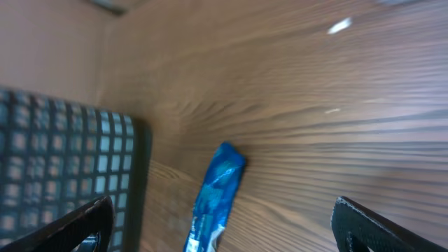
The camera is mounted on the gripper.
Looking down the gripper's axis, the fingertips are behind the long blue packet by 0.158 m.
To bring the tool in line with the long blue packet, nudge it left.
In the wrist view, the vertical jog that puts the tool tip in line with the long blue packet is 0.158 m down.
